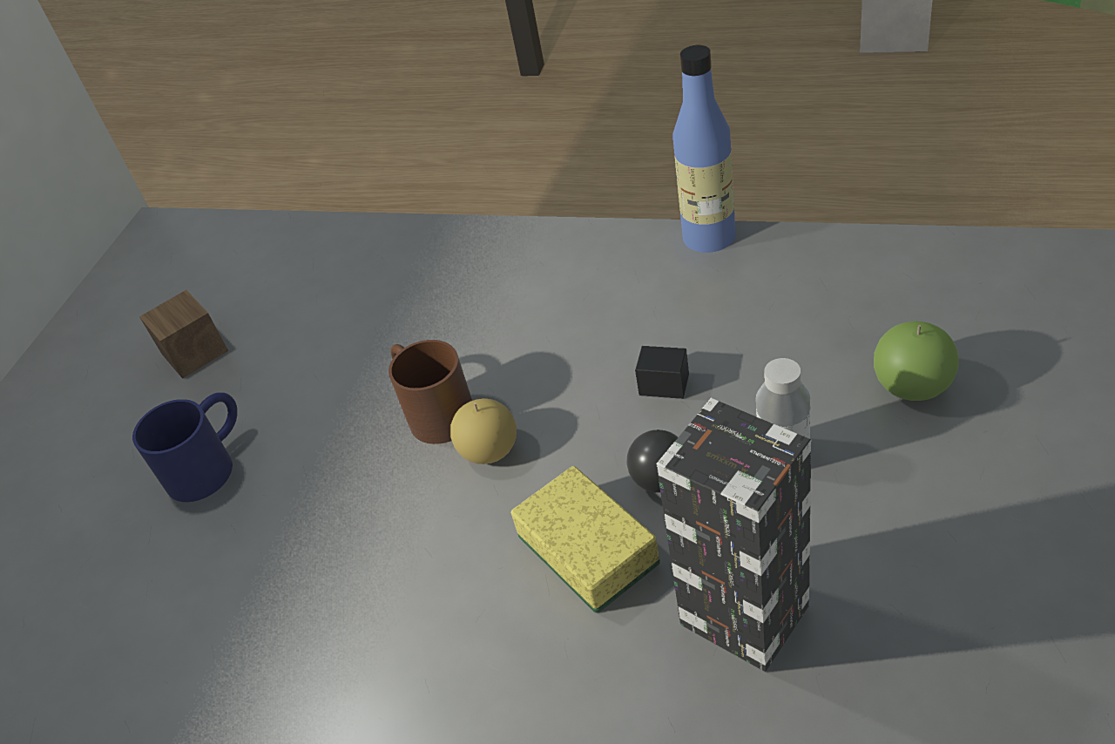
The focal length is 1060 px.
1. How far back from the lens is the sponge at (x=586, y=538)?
approximately 0.896 m
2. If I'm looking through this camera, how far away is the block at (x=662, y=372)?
approximately 1.020 m
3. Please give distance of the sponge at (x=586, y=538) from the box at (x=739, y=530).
approximately 0.213 m
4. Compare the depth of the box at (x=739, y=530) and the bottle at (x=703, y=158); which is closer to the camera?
the box
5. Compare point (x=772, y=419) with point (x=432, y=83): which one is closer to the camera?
point (x=772, y=419)
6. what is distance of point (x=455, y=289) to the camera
approximately 1.217 m
